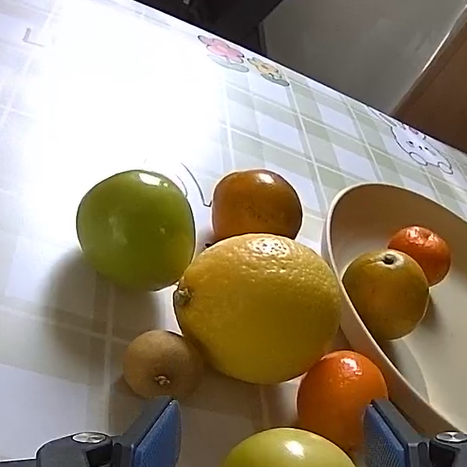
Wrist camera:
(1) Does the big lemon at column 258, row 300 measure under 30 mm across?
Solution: Nope.
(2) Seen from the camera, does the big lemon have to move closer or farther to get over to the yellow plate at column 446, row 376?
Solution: Farther.
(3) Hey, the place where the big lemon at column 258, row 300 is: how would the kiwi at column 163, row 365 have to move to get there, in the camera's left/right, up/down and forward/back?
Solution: 31 mm right, 21 mm up and 10 mm forward.
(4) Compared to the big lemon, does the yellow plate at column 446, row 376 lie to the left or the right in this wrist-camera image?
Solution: Right.
